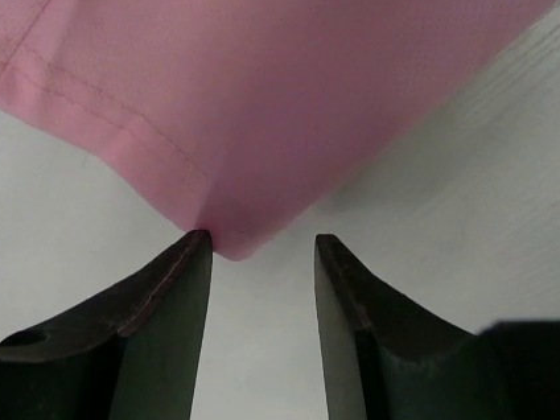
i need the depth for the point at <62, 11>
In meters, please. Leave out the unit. 0.124
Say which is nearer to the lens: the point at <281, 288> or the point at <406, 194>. point at <406, 194>
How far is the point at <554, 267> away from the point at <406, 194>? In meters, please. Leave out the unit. 0.051
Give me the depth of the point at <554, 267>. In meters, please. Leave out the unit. 0.156
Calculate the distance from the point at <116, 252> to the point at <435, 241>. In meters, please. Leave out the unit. 0.114
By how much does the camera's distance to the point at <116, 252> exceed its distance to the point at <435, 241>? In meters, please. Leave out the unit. 0.035
